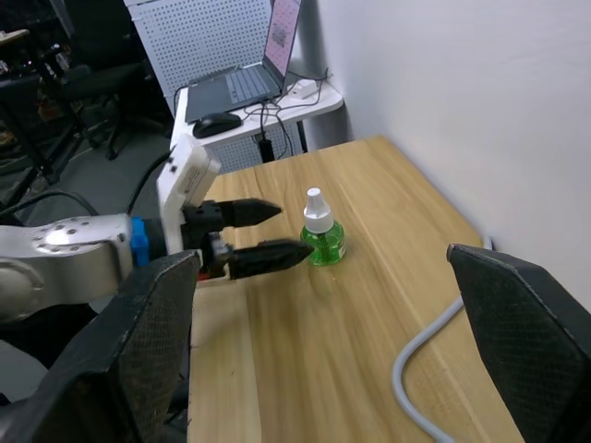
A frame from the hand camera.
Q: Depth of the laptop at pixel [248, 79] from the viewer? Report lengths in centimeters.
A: 99.0
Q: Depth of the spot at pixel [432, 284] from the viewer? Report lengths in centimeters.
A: 31.4
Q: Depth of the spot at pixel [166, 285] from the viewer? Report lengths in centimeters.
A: 7.9
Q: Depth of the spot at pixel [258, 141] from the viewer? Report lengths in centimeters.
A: 78.3
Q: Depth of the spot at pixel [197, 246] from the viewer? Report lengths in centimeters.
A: 29.3
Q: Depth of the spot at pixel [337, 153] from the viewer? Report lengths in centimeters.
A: 54.5
